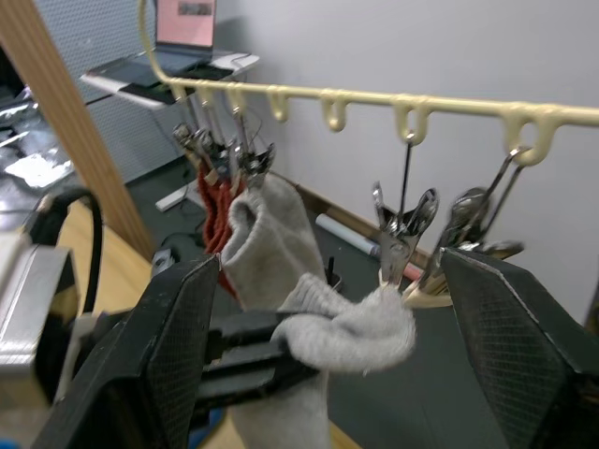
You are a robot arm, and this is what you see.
The photo places the surface at 518,369 at a depth of seven centimetres.
Of the two, the surface at 12,311 and the surface at 489,364, the one nearest the camera is the surface at 489,364.
The depth of the surface at 25,365 is ten centimetres.
Of the surface at 45,278 and the surface at 14,50, nearest the camera position is the surface at 45,278.
In the real scene, the surface at 489,364 and the surface at 25,365 are separated by twelve centimetres, point to point.
Relative to the camera, the surface at 235,64 sits at a depth of one hundred seven centimetres.
